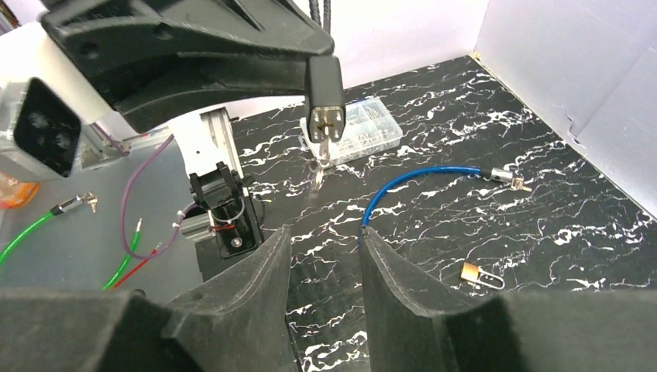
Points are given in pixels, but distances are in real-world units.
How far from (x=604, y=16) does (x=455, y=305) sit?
819 millimetres

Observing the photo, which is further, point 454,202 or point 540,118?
point 540,118

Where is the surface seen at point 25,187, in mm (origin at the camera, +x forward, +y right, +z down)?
(706, -646, -5)

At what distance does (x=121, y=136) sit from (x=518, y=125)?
3.138 ft

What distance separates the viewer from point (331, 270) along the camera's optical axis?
601 millimetres

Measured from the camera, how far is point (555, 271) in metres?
0.580

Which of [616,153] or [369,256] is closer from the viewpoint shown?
[369,256]

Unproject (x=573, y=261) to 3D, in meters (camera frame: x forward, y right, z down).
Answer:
(0.589, 0.433, 0.128)

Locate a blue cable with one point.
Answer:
[414, 174]

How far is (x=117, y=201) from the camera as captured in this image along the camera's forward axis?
0.716m

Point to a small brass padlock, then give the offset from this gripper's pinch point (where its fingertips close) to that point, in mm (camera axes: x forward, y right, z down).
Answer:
[480,273], offset (434, 266, 128)

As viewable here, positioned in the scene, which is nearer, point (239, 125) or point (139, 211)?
point (139, 211)

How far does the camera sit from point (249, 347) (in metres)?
0.072

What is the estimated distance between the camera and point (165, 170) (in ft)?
2.489

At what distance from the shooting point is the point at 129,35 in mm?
151

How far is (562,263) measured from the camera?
58.7 centimetres

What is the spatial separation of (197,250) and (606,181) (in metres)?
0.833

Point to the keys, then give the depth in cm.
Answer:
[319,167], 69.6 cm

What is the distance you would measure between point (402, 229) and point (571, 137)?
467mm

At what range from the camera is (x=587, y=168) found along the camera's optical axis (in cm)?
70.6
